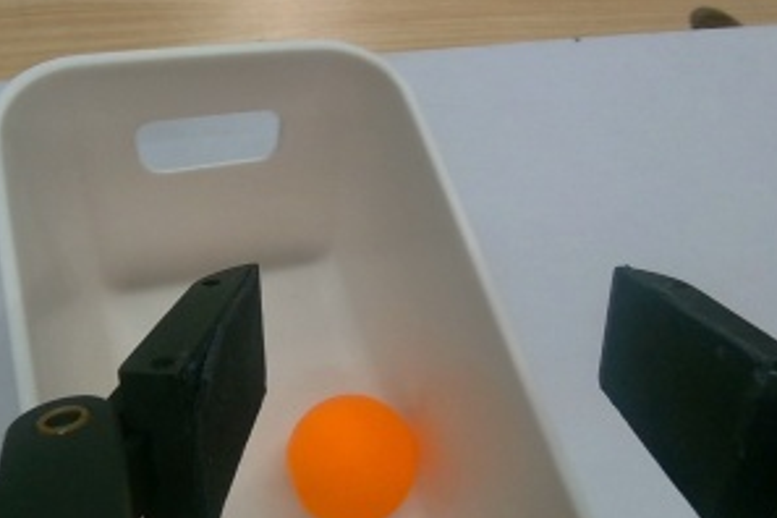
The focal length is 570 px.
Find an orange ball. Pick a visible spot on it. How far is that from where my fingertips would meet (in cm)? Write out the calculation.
Where the fingertips would meet: pixel (427, 308), depth ≈ 11.2 cm
Orange ball: pixel (351, 446), depth ≈ 18.0 cm
Forward = object depth − fingertip depth = 18.0 − 11.2 = 6.8 cm
Right of the fingertips ≈ -1.8 cm
Down from the fingertips ≈ 4.5 cm
Straight-line distance = √(forward² + right² + down²) = √(6.8² + (-1.8)² + 4.5²) = 8.4 cm
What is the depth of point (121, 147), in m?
0.155
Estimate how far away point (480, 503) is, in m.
0.154
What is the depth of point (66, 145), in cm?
14.5
